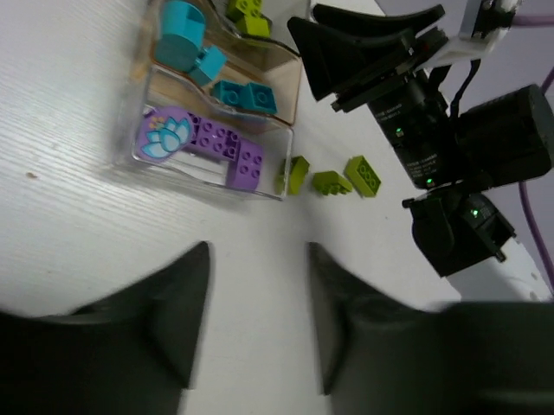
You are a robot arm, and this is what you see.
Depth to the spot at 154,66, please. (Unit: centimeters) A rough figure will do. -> 27 centimeters.
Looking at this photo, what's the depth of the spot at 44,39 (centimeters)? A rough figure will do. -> 28 centimeters.
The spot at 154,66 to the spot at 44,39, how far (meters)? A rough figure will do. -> 0.10 meters.
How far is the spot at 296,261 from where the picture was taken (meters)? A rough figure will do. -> 0.45 meters.
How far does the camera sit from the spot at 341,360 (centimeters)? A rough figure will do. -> 8 centimeters.
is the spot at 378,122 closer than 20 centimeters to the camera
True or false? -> False.
